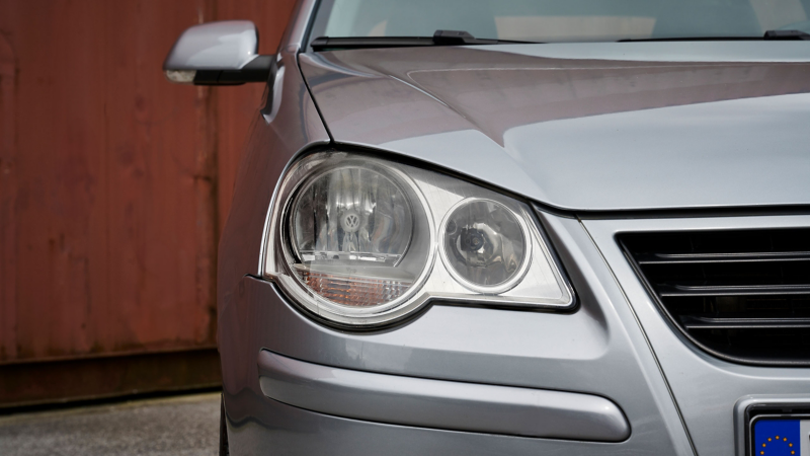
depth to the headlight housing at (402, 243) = 1.1 m
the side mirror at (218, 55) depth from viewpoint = 1.7 m
